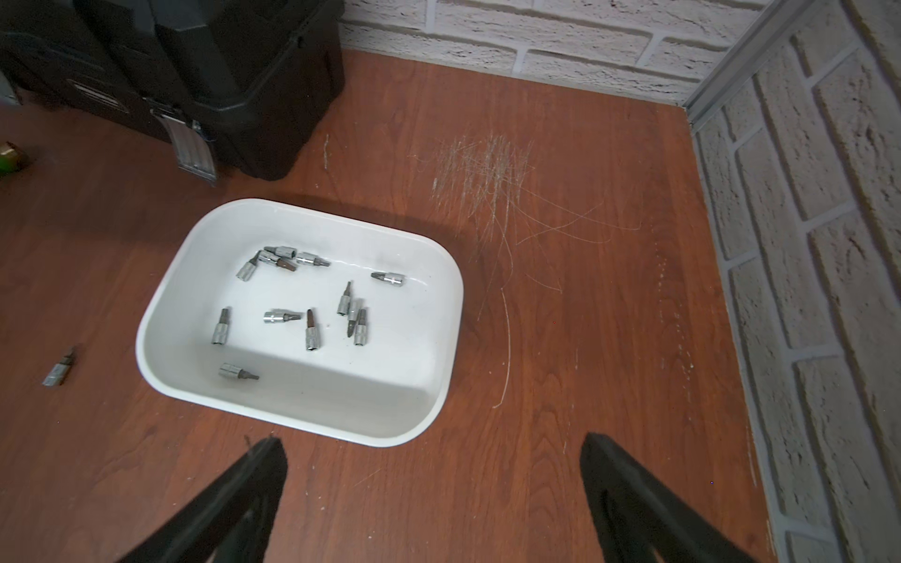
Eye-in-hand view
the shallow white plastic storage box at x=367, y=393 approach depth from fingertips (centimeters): 15.7
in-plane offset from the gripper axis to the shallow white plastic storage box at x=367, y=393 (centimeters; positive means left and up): [+6.5, -13.6]
